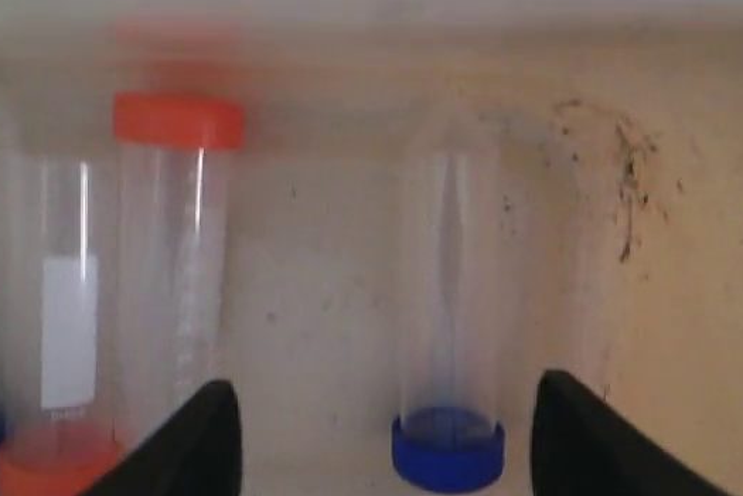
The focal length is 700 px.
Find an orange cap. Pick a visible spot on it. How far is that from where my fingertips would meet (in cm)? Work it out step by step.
Where the fingertips would meet: pixel (382, 426), depth ≈ 12.0 cm
Orange cap: pixel (153, 118), depth ≈ 19.2 cm
Ahead = object depth − fingertip depth = 19.2 − 12.0 = 7.2 cm
Right of the fingertips ≈ -6.3 cm
Down from the fingertips ≈ -6.5 cm
Straight-line distance = √(ahead² + right² + down²) = √(7.2² + (-6.3)² + (-6.5)²) = 11.6 cm
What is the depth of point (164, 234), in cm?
20.8
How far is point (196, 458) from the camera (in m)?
0.093
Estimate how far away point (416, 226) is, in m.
0.212
